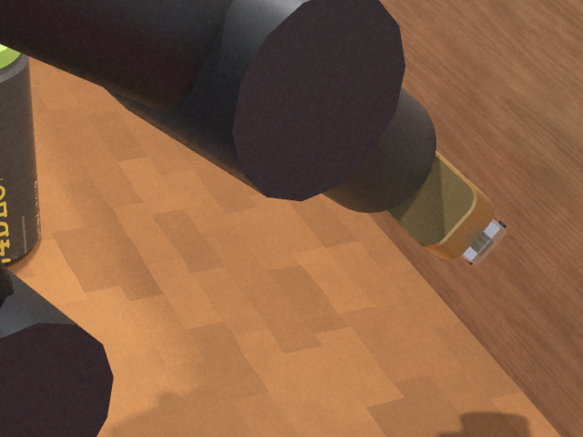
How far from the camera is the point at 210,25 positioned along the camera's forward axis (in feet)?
2.212

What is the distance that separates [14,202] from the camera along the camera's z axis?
111.8cm

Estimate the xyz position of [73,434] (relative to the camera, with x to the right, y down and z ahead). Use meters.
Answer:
(-0.094, 0.093, 0.759)

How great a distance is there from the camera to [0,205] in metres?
1.111

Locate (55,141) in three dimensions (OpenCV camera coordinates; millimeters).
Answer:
(-173, -56, 1288)

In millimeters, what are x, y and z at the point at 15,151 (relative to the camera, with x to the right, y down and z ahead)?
(-173, -42, 1102)

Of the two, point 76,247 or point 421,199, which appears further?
point 76,247

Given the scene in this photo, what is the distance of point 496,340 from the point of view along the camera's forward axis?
1051 mm

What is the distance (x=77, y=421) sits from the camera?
0.758m

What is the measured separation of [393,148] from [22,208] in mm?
396

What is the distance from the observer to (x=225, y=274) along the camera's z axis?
3.726 feet

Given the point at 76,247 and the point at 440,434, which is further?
the point at 76,247

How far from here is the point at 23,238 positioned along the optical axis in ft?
3.729

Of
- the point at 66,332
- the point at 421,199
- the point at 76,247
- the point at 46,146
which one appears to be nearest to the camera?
the point at 66,332

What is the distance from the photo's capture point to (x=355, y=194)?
32.05 inches

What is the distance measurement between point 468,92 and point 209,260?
0.225 m

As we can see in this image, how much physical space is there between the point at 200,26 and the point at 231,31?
1.2 cm

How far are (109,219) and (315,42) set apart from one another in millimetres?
535

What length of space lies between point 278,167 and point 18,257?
47.8 cm

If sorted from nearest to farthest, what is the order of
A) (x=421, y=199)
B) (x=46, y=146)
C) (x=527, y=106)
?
(x=421, y=199) < (x=527, y=106) < (x=46, y=146)

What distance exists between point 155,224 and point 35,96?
0.705 ft

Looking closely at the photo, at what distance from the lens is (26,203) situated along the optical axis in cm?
112.9
